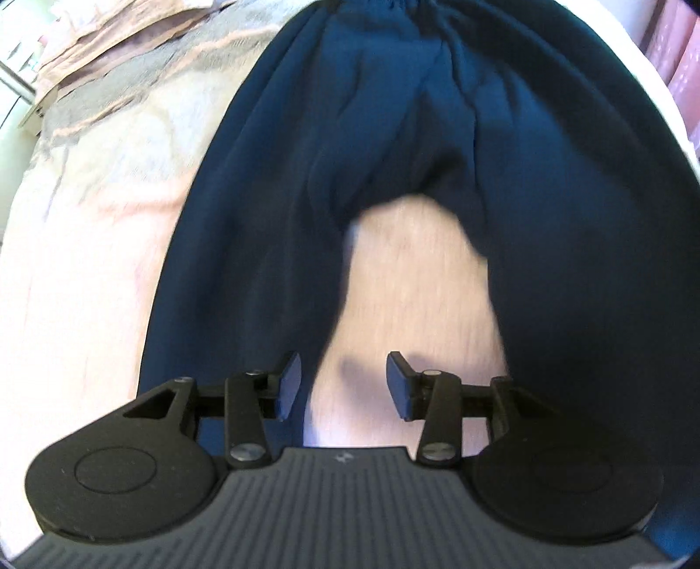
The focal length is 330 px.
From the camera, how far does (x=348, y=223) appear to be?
0.224 meters

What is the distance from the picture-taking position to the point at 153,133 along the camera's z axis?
0.365m

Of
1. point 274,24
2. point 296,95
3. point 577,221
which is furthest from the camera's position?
point 274,24

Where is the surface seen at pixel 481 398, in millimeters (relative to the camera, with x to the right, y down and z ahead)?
(43, 35, 92)

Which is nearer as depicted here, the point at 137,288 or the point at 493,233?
the point at 493,233

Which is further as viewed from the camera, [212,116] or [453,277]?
[212,116]

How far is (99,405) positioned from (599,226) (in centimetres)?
47.3

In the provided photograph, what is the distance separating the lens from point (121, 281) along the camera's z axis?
0.301 metres

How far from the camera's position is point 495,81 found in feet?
0.698

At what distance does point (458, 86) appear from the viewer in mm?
221

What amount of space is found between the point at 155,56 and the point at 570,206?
732 millimetres

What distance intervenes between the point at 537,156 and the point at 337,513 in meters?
0.233

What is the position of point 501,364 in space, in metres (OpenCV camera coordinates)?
(0.092, 0.045, 0.172)

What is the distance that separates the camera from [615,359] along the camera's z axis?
138mm

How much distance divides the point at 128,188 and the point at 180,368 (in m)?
0.275

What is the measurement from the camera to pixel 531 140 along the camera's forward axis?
190 mm

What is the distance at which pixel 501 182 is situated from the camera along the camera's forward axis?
19.0 cm

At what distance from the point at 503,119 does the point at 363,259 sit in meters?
0.150

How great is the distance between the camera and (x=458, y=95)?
0.707 feet

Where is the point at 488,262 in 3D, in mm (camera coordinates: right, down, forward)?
(89, -15, 189)

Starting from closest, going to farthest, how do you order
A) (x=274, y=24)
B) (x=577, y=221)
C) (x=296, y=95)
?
1. (x=577, y=221)
2. (x=296, y=95)
3. (x=274, y=24)

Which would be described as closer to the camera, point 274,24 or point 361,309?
point 361,309

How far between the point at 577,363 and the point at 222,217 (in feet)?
0.882
